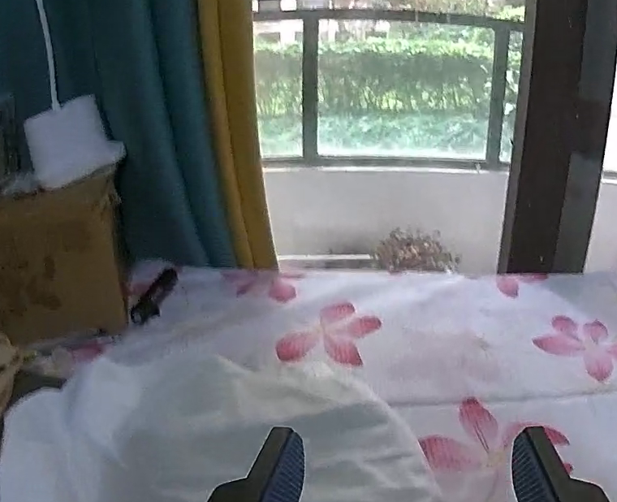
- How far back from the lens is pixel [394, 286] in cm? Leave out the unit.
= 52.0
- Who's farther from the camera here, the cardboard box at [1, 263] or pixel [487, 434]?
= cardboard box at [1, 263]
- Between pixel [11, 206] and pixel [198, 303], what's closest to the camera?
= pixel [11, 206]
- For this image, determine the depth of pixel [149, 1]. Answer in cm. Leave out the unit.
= 40.8
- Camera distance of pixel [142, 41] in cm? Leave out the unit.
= 42.3
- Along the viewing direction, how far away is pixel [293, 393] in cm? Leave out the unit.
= 27.9
